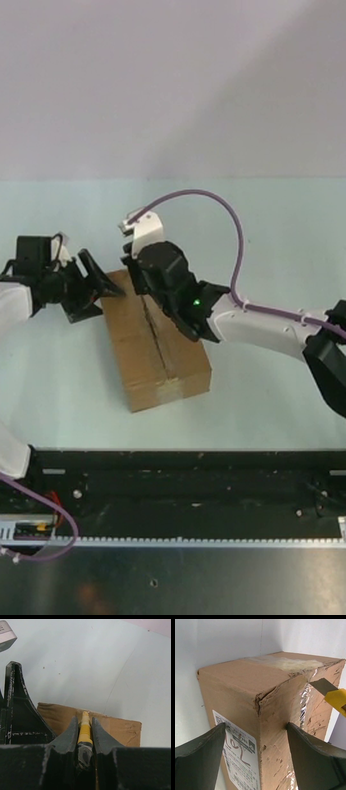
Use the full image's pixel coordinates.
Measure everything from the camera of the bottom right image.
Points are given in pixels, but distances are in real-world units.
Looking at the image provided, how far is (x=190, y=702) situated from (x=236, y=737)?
0.244ft

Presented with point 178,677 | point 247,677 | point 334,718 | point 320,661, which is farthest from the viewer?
point 334,718

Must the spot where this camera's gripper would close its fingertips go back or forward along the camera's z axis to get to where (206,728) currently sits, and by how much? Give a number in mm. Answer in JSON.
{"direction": "forward", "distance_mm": 44}

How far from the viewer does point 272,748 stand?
13.3 centimetres

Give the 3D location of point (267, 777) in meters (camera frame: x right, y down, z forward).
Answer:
(0.007, 0.076, 0.144)

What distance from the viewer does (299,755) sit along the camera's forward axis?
0.344 ft

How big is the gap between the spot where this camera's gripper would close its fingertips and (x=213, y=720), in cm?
5.7

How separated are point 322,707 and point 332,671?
0.171ft

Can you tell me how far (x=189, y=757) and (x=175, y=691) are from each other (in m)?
0.106

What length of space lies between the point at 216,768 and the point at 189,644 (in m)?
0.125

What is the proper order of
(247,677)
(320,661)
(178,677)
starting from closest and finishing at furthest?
(247,677)
(178,677)
(320,661)

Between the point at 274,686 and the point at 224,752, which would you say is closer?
the point at 274,686

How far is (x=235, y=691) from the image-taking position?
4.31 inches

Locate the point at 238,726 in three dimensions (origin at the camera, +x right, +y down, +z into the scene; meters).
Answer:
(-0.021, 0.020, 0.128)

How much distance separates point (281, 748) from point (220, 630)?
151 mm

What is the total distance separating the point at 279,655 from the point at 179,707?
0.156 metres

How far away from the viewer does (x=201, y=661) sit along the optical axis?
15.8 centimetres

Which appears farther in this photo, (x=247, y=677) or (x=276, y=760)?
(x=276, y=760)

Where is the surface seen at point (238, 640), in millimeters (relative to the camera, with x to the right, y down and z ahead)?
(-28, -85, 182)

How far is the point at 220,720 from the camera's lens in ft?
0.506

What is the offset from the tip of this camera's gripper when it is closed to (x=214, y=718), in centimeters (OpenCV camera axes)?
(-5.0, -0.2, 1.7)

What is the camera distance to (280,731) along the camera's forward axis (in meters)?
0.135

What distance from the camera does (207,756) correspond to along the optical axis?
0.094 meters

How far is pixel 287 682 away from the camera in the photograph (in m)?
0.116

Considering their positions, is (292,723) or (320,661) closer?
(292,723)

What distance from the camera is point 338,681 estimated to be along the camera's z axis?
0.199 meters

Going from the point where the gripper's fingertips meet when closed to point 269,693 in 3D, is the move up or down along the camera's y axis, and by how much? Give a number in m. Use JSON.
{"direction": "up", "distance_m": 0.027}
